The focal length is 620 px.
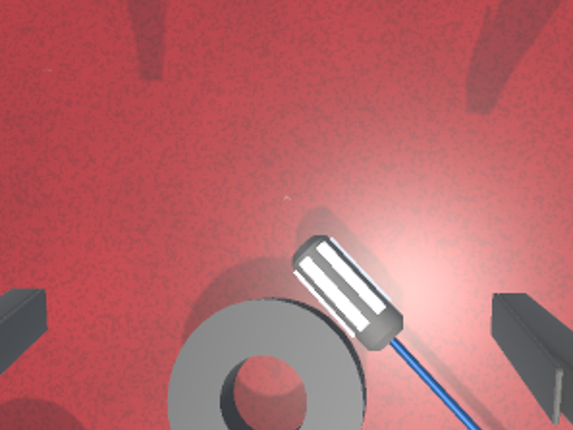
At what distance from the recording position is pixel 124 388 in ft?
0.851

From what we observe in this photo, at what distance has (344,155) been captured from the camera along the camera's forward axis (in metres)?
0.251

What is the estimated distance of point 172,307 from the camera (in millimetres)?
259

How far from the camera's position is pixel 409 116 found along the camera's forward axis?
0.248 metres

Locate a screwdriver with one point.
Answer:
(375, 321)

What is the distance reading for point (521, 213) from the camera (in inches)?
9.31

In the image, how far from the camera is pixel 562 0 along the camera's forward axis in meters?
0.240

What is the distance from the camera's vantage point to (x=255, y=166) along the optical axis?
0.846 feet
